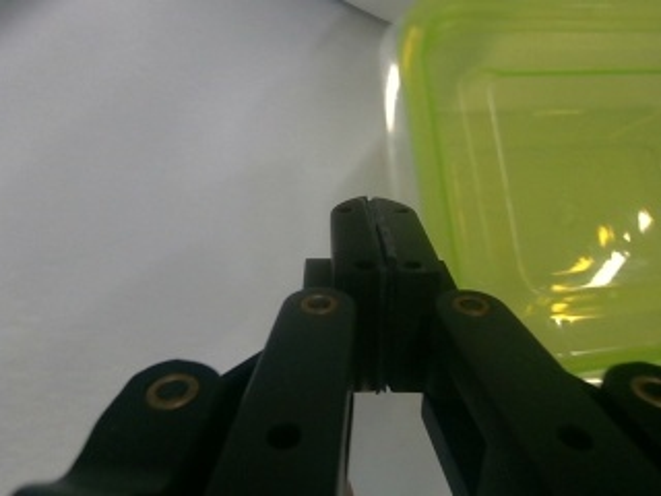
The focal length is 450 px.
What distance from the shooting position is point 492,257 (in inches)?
6.24

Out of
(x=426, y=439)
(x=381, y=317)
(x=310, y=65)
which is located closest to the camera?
(x=381, y=317)

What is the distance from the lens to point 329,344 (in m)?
0.070

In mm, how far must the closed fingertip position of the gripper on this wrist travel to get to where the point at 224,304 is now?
60

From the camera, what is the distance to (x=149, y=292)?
0.468ft

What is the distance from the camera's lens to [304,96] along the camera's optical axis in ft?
0.534

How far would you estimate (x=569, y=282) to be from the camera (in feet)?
0.527

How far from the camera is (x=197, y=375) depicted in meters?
0.065

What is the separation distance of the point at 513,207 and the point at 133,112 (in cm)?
13.8

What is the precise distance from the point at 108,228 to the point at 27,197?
27 mm

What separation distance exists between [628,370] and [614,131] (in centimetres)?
14.5

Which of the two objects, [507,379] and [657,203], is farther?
[657,203]

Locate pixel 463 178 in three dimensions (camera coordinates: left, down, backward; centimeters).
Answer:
(-4.9, -2.5, -16.3)

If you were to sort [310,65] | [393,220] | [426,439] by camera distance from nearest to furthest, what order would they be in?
[393,220]
[426,439]
[310,65]

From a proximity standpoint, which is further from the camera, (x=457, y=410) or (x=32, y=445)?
(x=32, y=445)

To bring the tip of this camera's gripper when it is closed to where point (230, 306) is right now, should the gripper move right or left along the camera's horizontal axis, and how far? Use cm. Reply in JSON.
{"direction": "left", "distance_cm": 3.9}

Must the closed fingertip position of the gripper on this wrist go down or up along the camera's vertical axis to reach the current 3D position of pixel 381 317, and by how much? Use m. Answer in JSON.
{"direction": "down", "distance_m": 0.018}

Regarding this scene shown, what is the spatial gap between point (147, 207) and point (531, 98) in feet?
0.484

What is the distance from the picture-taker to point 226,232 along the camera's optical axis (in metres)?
0.150

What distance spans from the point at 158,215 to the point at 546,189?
139 millimetres

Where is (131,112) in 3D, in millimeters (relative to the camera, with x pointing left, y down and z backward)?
(68, -46, -153)

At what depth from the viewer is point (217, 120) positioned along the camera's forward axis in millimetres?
157

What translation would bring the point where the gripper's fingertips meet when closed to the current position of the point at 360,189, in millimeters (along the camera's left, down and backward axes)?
(-4, -16, -51)

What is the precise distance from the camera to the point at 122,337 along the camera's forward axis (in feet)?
0.456

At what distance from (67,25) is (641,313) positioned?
0.230 metres

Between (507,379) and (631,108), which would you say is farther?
(631,108)

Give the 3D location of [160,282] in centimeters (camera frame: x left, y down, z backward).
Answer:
(5.4, 1.1, -14.4)
